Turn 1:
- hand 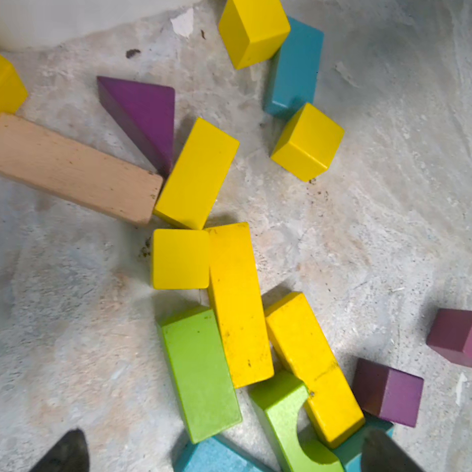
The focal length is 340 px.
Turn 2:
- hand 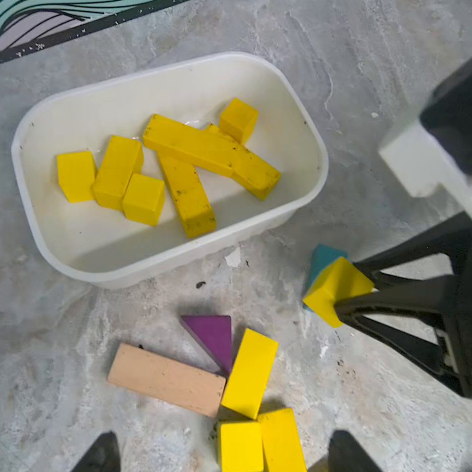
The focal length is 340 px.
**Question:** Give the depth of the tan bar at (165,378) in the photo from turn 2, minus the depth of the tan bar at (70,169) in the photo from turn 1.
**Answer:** 84 millimeters.

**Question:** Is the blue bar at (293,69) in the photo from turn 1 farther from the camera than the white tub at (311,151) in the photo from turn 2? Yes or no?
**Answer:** No.

